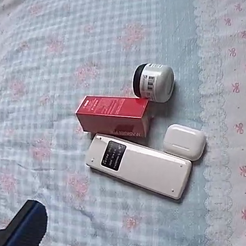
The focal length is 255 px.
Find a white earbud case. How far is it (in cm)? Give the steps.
Location: (184, 141)
Opposite edges: (164, 135), (204, 149)
Apparent span = sqrt((204 - 164)^2 + (149 - 135)^2) = 42 px
True span: about 6.0 cm
Depth = focal length * true span / apparent span = 255 * 6.0 / 42 = 36.4 cm
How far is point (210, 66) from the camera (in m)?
0.377
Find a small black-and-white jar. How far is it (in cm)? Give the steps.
Location: (154, 81)
Opposite edges: (133, 81), (174, 85)
Apparent span = sqrt((174 - 133)^2 + (85 - 81)^2) = 41 px
True span: about 5.9 cm
Depth = focal length * true span / apparent span = 255 * 5.9 / 41 = 36.7 cm
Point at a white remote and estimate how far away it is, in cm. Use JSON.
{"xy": [138, 166], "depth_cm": 35.9}
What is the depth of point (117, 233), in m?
0.358
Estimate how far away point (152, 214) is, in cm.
35.3
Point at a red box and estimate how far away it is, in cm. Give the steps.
Location: (112, 115)
Opposite edges: (76, 115), (150, 118)
Apparent span = sqrt((150 - 76)^2 + (118 - 115)^2) = 74 px
True span: about 11.2 cm
Depth = focal length * true span / apparent span = 255 * 11.2 / 74 = 38.6 cm
